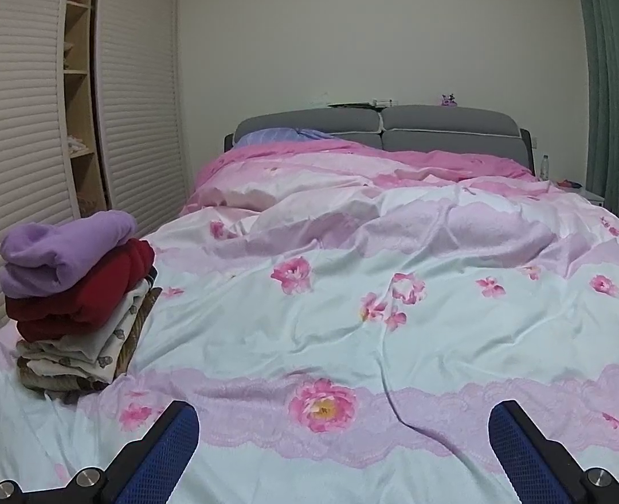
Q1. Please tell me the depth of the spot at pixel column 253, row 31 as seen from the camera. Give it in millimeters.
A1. 2141 millimeters, roughly.

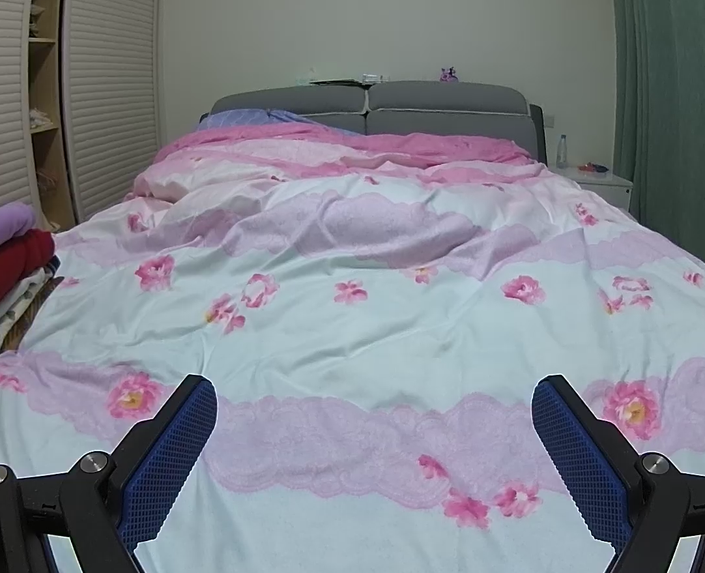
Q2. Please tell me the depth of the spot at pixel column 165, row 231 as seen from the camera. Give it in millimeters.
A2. 731 millimeters, roughly.

